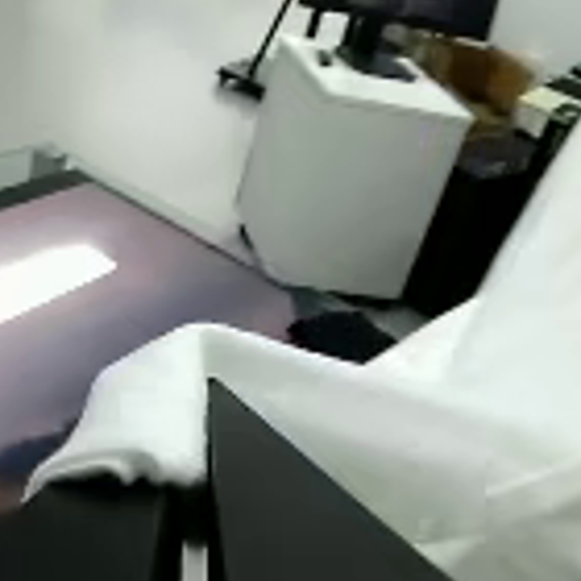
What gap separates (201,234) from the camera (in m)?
1.403

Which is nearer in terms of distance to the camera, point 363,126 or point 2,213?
point 2,213

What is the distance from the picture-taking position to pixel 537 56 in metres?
3.456

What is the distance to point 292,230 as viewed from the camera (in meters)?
2.303

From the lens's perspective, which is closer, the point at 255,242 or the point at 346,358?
the point at 346,358

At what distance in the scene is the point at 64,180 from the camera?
1.421 m

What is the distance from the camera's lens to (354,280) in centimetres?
247.1

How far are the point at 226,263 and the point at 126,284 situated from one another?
17.3 cm

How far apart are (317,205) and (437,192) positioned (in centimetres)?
30.1

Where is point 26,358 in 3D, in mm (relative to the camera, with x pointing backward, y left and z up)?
(-1067, 286, -75)

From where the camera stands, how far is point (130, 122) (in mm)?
2861

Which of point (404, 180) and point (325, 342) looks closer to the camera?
point (325, 342)

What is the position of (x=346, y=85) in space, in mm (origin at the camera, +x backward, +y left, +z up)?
(-2174, -121, 446)

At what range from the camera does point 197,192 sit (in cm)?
261.7

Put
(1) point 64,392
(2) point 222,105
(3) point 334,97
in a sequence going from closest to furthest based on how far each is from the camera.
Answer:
(1) point 64,392
(3) point 334,97
(2) point 222,105

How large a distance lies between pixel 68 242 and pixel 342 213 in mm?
1116

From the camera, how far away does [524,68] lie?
10.981ft

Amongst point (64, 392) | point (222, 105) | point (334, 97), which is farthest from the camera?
point (222, 105)

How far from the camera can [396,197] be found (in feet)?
7.678

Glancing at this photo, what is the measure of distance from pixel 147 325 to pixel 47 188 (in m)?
0.324

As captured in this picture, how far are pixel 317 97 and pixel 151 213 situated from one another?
83.4cm

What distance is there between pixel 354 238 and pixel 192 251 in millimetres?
1056

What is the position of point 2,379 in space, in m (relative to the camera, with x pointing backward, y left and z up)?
(-1.027, 0.302, -0.094)
